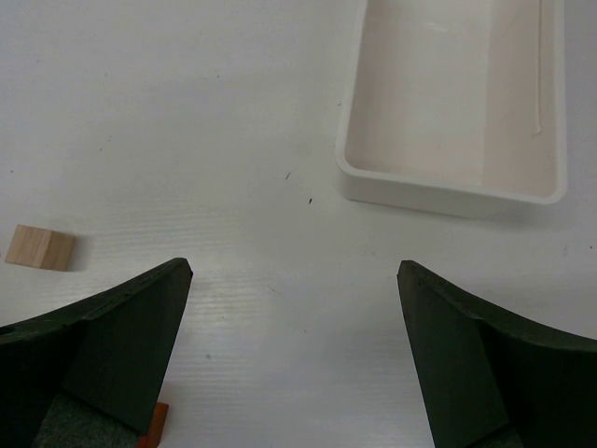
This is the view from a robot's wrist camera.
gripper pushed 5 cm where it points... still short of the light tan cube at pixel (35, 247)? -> yes
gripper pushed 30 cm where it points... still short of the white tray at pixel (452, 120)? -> no
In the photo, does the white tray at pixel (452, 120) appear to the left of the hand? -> no
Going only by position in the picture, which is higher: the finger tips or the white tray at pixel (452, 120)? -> the white tray at pixel (452, 120)
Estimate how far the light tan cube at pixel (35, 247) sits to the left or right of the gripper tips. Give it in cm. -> 20 left
